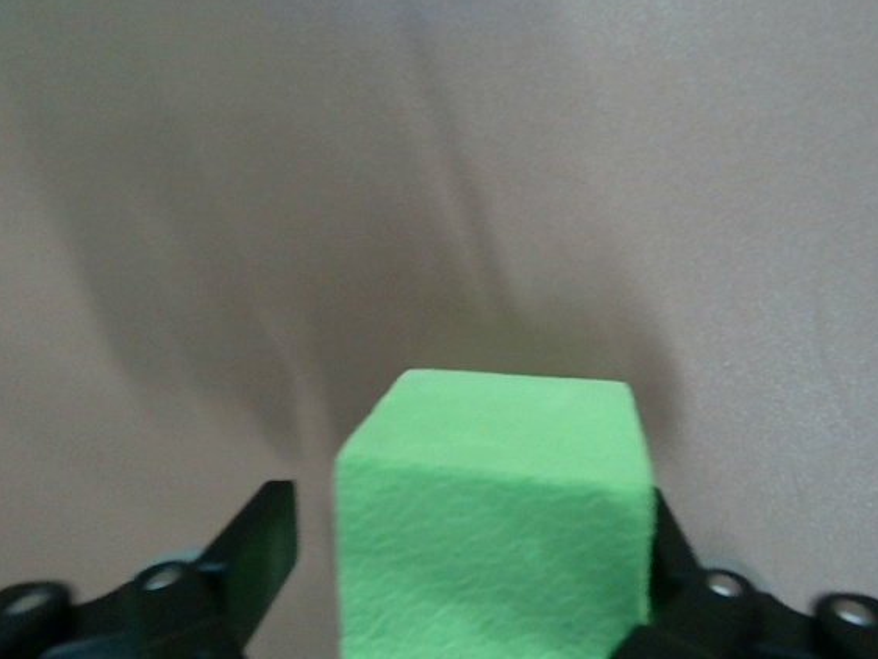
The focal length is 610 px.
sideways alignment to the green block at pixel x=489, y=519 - 8 mm right
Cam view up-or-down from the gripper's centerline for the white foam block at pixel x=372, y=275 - Not visible
